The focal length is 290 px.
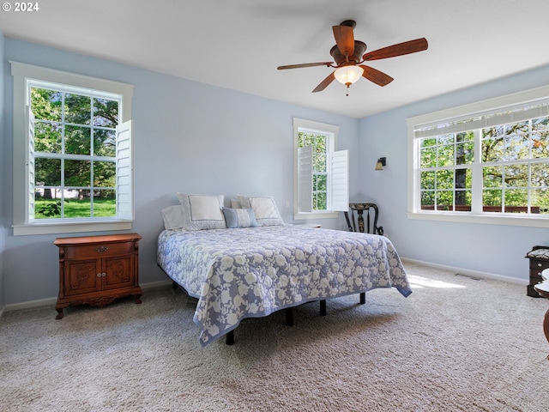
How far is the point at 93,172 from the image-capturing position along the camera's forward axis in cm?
336

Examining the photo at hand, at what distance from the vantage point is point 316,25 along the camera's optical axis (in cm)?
260

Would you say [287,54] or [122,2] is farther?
[287,54]

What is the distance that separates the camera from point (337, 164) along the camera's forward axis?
5145mm

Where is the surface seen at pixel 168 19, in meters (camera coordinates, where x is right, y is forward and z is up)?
(-0.93, 2.53, 1.65)

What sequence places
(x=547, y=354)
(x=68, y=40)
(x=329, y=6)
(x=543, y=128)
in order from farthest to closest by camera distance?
(x=543, y=128), (x=68, y=40), (x=329, y=6), (x=547, y=354)

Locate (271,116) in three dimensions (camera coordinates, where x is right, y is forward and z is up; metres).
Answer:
(-0.05, 4.60, 1.44)

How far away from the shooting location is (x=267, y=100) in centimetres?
455

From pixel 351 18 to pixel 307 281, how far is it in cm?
230

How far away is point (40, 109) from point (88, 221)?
4.28 feet

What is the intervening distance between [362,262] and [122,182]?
9.28 ft

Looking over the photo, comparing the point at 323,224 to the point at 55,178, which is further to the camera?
the point at 323,224

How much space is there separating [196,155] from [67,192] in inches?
60.8

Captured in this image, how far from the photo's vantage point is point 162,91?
3.65m

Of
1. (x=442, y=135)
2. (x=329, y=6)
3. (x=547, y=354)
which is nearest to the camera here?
(x=547, y=354)

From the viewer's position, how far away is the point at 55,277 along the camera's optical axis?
306 centimetres

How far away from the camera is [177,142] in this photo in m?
3.76

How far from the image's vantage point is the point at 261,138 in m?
4.51

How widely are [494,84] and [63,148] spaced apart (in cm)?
544

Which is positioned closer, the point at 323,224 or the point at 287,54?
the point at 287,54

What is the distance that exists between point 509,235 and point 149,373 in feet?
14.4

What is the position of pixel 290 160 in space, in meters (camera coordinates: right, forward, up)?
(0.27, 4.82, 0.76)

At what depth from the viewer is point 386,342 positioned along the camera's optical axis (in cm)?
218
